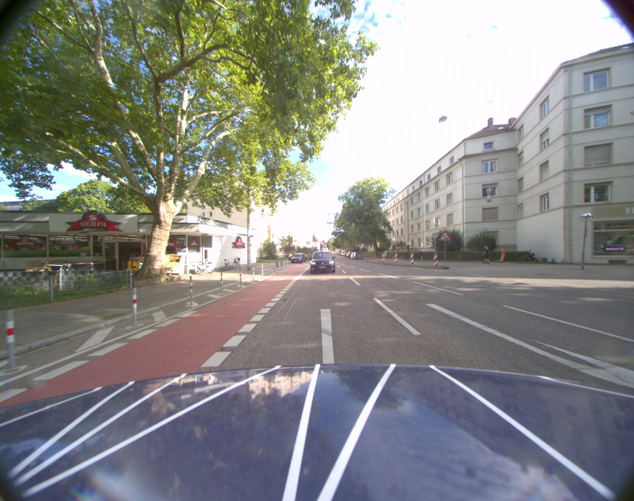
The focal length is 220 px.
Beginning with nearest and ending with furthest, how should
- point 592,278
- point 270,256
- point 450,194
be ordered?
point 592,278 < point 450,194 < point 270,256

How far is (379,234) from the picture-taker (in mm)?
44485

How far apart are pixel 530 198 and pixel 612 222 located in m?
7.32

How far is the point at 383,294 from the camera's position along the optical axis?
8.47 metres

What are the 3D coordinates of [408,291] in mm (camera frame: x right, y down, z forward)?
(3559, 1531, 8796)

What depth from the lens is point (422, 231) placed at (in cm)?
4287

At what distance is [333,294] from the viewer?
8.89m

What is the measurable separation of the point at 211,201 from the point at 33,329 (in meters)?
13.7

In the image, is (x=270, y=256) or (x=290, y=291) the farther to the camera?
(x=270, y=256)

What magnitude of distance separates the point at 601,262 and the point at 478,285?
57.8ft

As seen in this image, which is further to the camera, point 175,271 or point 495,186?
point 495,186

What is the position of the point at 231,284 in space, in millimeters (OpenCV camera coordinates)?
(-4944, 1780, 12637)

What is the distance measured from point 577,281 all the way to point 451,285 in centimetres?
585

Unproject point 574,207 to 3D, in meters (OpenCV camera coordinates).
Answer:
(21.09, -3.73, 18.34)

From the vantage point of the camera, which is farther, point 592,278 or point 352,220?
point 352,220

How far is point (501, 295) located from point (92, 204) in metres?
59.0

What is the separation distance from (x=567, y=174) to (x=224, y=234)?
2824cm

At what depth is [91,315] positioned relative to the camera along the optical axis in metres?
6.45

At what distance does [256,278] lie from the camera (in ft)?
50.8

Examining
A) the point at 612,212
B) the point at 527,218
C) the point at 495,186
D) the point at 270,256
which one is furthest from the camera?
the point at 270,256

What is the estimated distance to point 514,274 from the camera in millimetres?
13907

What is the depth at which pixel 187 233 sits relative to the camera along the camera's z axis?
13825mm

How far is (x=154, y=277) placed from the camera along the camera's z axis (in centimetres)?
1136
